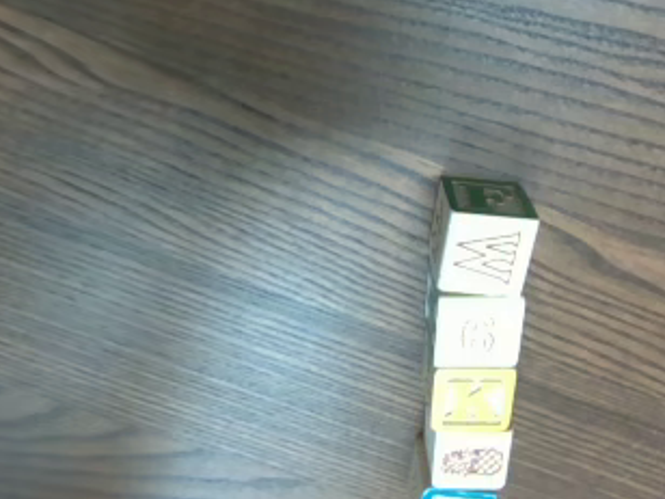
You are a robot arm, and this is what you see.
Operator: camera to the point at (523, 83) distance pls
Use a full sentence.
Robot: The point at (523, 83) is at a depth of 9.4 inches.
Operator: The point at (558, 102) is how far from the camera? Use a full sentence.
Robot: The camera is separated from the point at (558, 102) by 9.5 inches.
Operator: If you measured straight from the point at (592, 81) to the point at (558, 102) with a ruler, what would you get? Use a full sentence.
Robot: Between the point at (592, 81) and the point at (558, 102), the distance is 0.5 inches.
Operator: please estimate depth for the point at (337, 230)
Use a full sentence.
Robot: The range from the camera to the point at (337, 230) is 10.5 inches.
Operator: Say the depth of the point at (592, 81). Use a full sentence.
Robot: From where the picture was taken, the point at (592, 81) is about 9.4 inches away.
